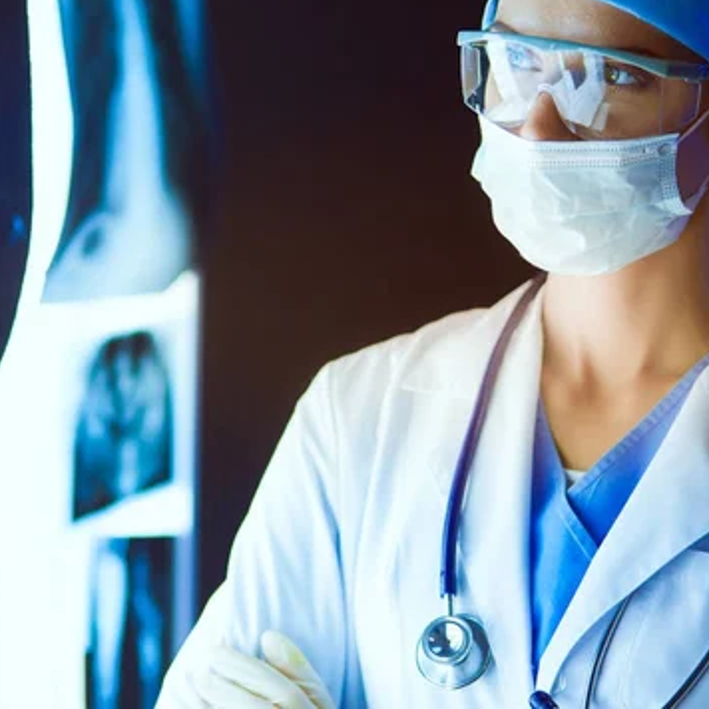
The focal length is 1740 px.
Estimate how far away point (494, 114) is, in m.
1.106
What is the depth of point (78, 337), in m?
1.225
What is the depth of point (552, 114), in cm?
108.5
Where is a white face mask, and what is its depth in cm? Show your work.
Pixel: (586, 198)
Edges: (486, 194), (700, 200)
Apparent size = √((700 - 486)² + (200 - 194)²) = 214 px
Actual size ≈ 13.4 cm
Distance = focal length · actual size / apparent size = 1740 · 13.4 / 214 = 109.0 cm
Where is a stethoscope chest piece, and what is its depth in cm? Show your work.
Pixel: (453, 652)
Edges: (423, 676), (484, 628)
Apparent size = √((484 - 423)² + (676 - 628)²) = 78 px
Actual size ≈ 4.7 cm
Distance = focal length · actual size / apparent size = 1740 · 4.7 / 78 = 104.8 cm
